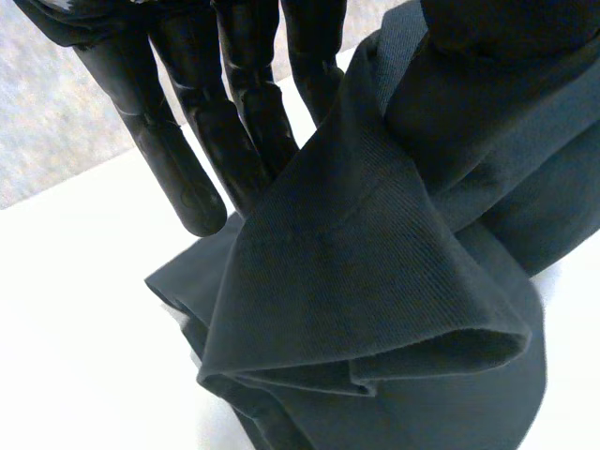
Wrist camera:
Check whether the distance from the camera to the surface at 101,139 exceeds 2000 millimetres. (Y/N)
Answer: N.
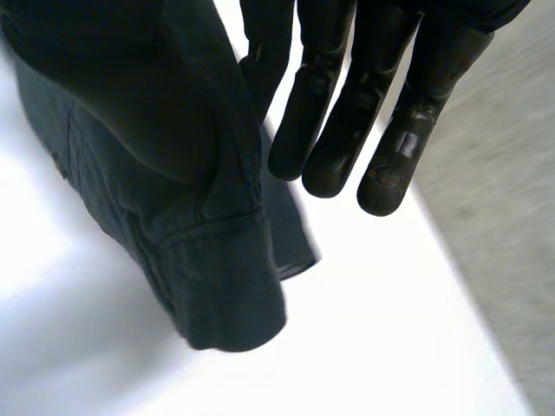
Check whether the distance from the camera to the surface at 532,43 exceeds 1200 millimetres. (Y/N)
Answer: N.
